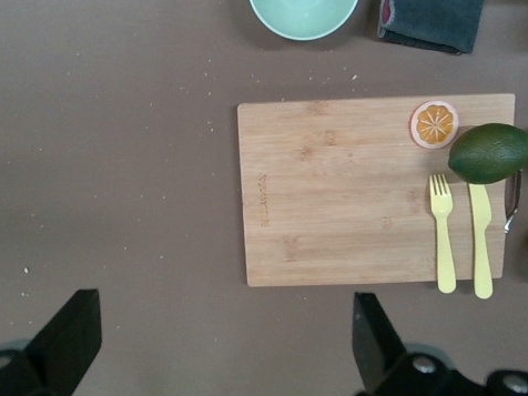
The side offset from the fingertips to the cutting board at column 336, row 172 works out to 4.3 inches right.
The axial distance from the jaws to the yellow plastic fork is 13.6 inches.
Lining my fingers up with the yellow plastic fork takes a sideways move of 9.2 inches right.
